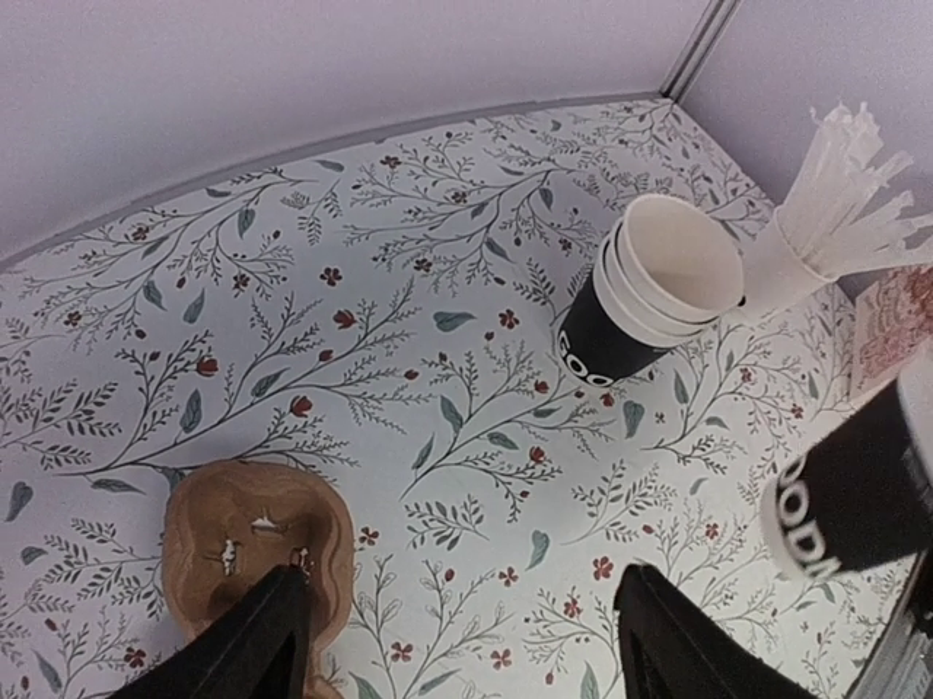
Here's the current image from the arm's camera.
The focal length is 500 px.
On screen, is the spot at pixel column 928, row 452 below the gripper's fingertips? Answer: No.
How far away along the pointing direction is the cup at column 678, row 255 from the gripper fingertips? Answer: 8.9 in ahead.
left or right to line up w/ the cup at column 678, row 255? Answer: Hmm, right.
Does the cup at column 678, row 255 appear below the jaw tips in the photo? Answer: No.
